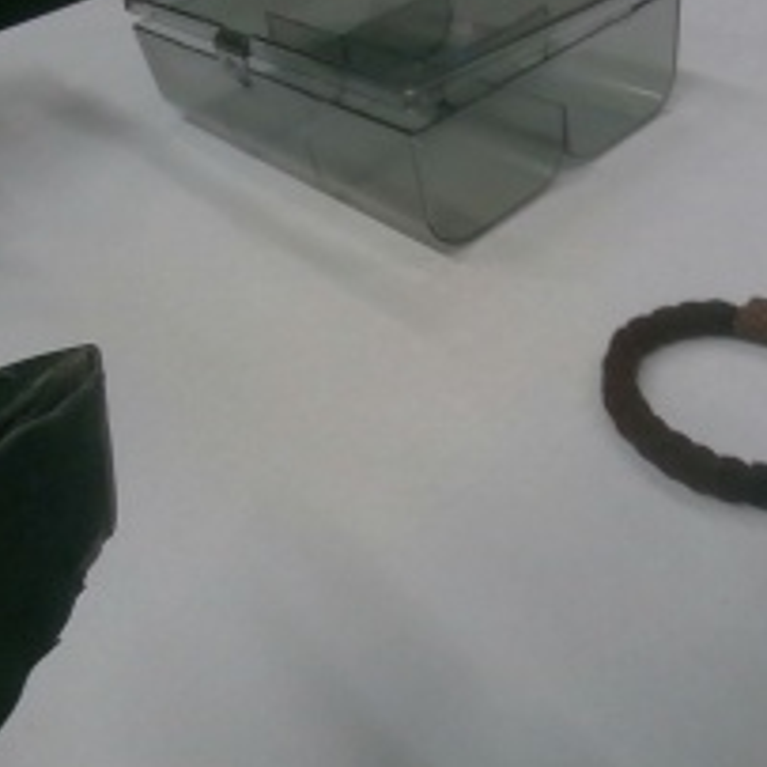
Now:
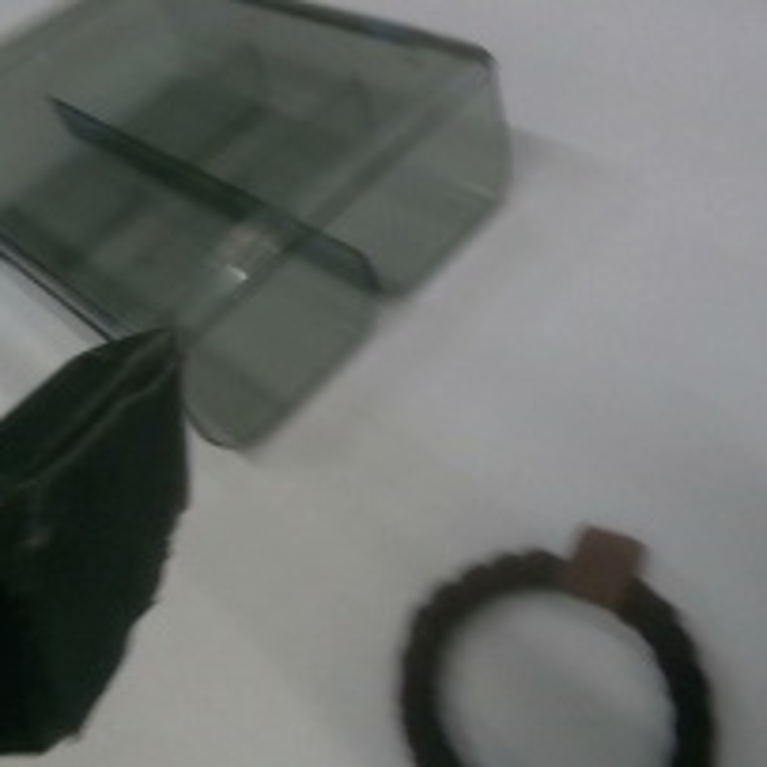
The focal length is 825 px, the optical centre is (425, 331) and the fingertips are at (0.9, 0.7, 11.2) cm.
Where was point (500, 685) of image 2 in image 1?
[685, 393]
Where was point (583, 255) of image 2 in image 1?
[738, 143]
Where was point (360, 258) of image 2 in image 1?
[560, 109]
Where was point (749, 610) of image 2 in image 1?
out of view
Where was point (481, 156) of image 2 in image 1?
[659, 53]
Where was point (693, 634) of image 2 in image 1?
out of view
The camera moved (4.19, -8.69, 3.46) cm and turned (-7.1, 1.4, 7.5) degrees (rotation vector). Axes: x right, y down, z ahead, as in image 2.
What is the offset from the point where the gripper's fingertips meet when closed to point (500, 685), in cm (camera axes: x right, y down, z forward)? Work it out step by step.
In image 1: (685, 393)
Lens distortion: small
Corrected for the turn = (685, 393) rotated by (7.1, -1.4, -7.5) degrees = (662, 258)
Shift in y = 258 − 685 = -427 px
Pixels from centre = 258 − 331 = -73 px
Depth = (focal length × move down − pixels from centre × move ahead) / shift = (825 × (-8.69) − (-73) × 3.46) / (-427) = (-7169.25 − (-252.58)) / (-427) = -6916.67 / (-427) = 16.2 cm
Right of the camera = (x − centre x) × depth / focal length = (500 − 425) × 16.2 / 825 = 1.5 cm
Down from the camera = (y − centre y) × depth / focal length = (685 − 331) × 16.2 / 825 = 7.0 cm
Offset = (right, down, depth) − fingertips = (1.5, 7.0, 16.2) − (0.9, 0.7, 11.2) = (0.6, 6.3, 5.0) cm
Between the fingers? no
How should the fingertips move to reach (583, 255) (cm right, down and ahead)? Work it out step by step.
In image 1: (738, 143)
Lens distortion: small
Corrected for the turn = (738, 143) rotated by (7.1, -1.4, -7.5) degrees = (692, -6)
Shift in y = -6 − 255 = -261 px
Pixels from centre = -6 − 331 = -337 px
Depth = (focal length × move down − pixels from centre × move ahead) / shift = (825 × (-8.69) − (-337) × 3.46) / (-261) = (-7169.25 − (-1166.02)) / (-261) = -6003.23 / (-261) = 23.0 cm
Right of the camera = (x − centre x) × depth / focal length = (583 − 425) × 23.0 / 825 = 4.4 cm
Down from the camera = (y − centre y) × depth / focal length = (255 − 331) × 23.0 / 825 = -2.1 cm
Offset = (right, down, depth) − fingertips = (4.4, -2.1, 23.0) − (0.9, 0.7, 11.2) = (3.5, -2.8, 11.8) cm
Between the fingers? no
